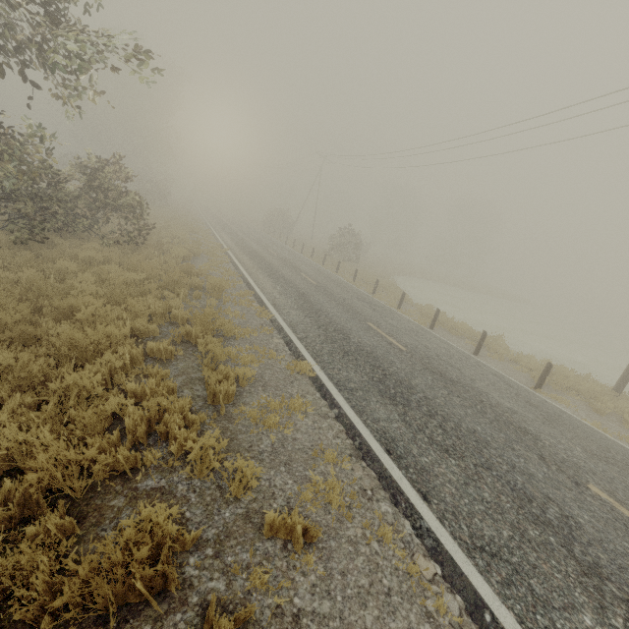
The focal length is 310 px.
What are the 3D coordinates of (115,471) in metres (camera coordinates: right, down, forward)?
(-2.40, 1.89, 3.79)

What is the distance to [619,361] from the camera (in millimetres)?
23547

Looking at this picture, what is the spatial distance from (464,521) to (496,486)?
3.81ft

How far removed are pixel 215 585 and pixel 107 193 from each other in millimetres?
14765

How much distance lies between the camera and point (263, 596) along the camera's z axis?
2.92 metres

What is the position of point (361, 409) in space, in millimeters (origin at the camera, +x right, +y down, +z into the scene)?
(906, 1840, 6102)

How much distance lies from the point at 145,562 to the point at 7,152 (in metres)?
10.9

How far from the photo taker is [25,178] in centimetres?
901

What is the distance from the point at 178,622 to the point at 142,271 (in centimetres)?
960

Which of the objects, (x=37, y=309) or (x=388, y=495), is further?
(x=37, y=309)

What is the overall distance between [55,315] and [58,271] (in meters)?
3.12

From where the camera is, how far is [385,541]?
3736 millimetres

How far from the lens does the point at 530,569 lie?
369 cm

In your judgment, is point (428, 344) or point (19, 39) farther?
point (428, 344)

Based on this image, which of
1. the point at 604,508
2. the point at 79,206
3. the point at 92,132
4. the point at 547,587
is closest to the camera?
the point at 547,587

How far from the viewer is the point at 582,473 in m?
5.83

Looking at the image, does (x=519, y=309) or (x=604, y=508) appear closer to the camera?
(x=604, y=508)

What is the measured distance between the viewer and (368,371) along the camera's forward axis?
7.76 m

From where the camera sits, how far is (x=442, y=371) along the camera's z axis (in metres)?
8.94

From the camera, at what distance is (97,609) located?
257 cm

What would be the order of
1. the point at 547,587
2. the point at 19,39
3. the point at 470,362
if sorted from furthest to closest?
the point at 470,362, the point at 19,39, the point at 547,587

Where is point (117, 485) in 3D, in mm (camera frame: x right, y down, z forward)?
(-2273, 1966, 3627)
